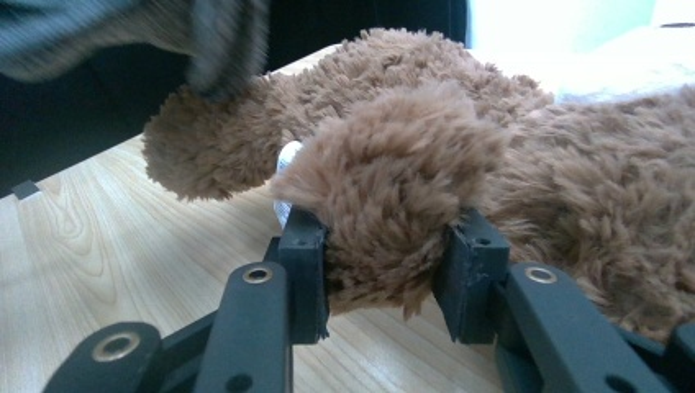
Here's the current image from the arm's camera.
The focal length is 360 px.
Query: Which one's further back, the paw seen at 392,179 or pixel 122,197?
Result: pixel 122,197
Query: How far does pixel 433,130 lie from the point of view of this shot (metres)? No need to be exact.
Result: 0.08m
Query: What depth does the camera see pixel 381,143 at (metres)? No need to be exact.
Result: 0.08m
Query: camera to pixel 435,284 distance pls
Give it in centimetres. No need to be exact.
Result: 9cm
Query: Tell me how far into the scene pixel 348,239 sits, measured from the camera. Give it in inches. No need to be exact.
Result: 3in
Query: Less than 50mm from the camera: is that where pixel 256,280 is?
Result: nope
